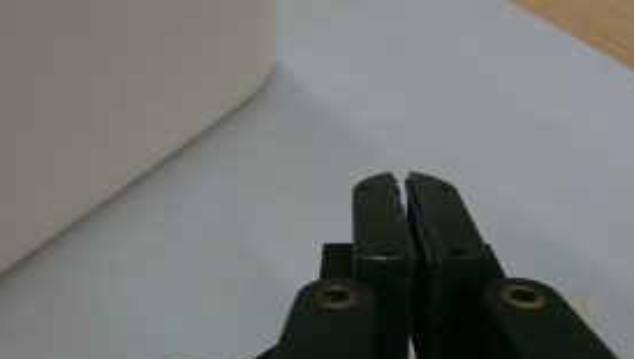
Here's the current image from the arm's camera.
(1) Which is more close to camera, pixel (x=114, y=68) or pixel (x=574, y=177)?
Solution: Pixel (x=114, y=68), by the look of it.
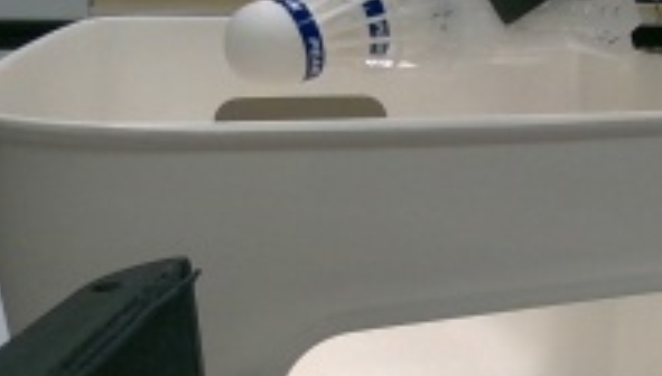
(2) Which is more close to camera, pixel (x=404, y=15) or pixel (x=542, y=287)?
Solution: Pixel (x=542, y=287), by the look of it.
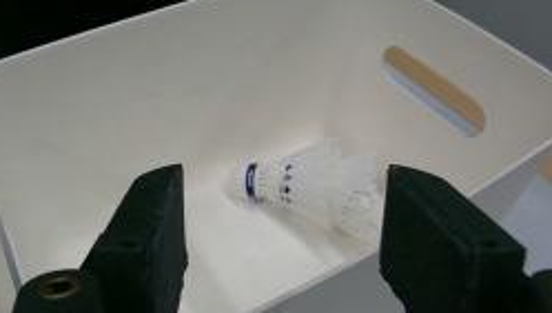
(3) Which is more close to camera, pixel (x=517, y=236) or pixel (x=165, y=227)?
Solution: Pixel (x=165, y=227), by the look of it.
